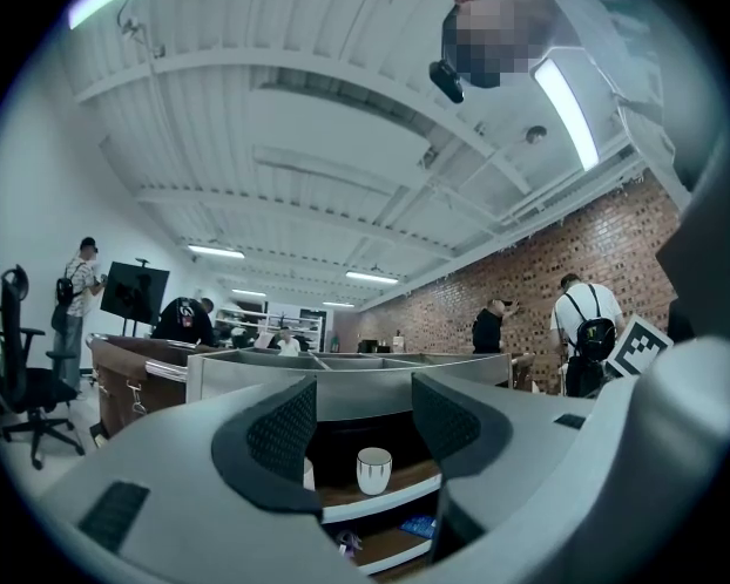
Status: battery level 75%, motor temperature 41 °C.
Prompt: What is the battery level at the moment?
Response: 75%

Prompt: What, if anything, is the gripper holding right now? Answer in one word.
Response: Nothing

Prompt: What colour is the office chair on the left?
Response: Black

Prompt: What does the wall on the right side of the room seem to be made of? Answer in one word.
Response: Brick

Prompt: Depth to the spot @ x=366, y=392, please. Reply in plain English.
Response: It's 1 foot away.

